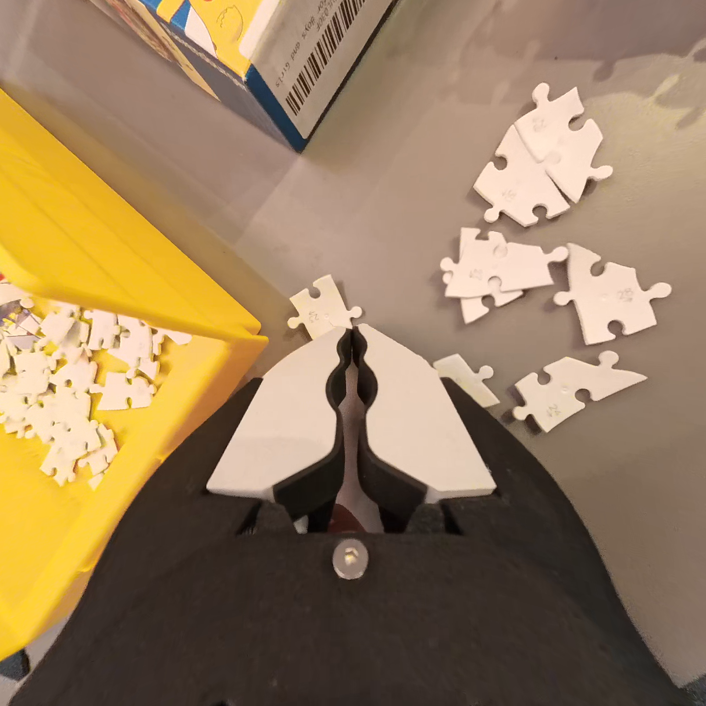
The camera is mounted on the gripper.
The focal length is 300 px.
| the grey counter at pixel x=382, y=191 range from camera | 0.14 metres |
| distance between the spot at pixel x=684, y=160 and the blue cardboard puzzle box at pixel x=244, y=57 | 0.16 metres |
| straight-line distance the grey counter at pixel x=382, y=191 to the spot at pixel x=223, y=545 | 0.14 metres |
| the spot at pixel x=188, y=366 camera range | 0.11 metres |
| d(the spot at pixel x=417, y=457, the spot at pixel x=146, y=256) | 0.12 metres |
